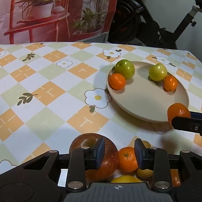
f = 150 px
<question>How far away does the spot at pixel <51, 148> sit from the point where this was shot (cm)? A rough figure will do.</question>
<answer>Approximately 22 centimetres</answer>
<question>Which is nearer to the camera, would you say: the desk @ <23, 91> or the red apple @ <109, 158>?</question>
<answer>The red apple</answer>
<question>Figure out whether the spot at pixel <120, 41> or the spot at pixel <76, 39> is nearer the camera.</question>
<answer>The spot at pixel <76, 39></answer>
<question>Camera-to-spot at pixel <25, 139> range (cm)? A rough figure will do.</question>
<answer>Approximately 22 centimetres</answer>
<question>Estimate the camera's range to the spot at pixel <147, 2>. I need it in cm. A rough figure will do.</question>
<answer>Approximately 124 centimetres</answer>
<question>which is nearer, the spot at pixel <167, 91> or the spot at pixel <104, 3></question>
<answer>The spot at pixel <167, 91></answer>
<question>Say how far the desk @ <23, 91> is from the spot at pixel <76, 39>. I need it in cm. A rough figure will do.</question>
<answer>Approximately 91 centimetres</answer>
